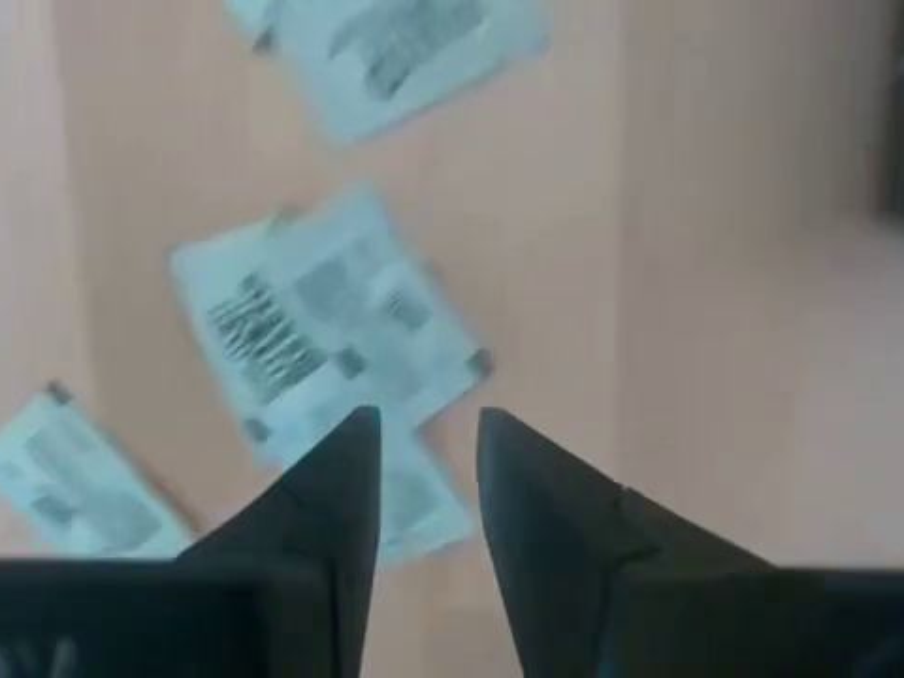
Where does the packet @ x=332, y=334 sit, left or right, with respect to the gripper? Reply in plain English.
Left, I think.
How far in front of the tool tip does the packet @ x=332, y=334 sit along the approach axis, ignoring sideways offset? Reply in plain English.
Around 5.9 cm to go.
